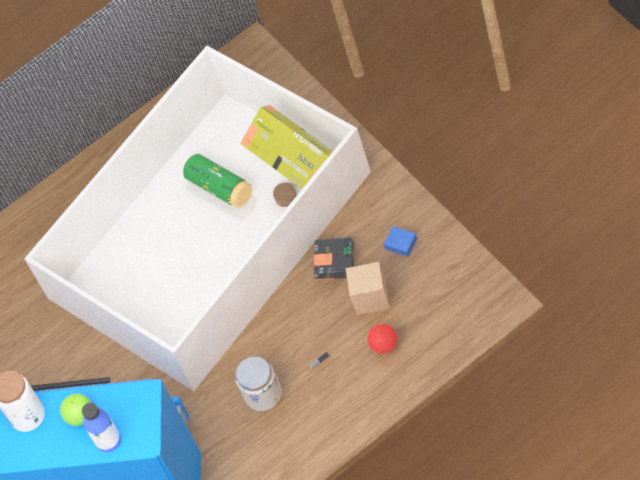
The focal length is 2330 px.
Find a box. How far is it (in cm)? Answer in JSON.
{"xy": [285, 146], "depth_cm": 472.8}
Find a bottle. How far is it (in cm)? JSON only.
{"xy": [100, 428], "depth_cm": 419.5}
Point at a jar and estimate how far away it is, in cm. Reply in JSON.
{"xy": [19, 402], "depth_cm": 423.2}
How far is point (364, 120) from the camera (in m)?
5.833
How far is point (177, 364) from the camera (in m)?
4.588
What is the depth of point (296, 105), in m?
4.805
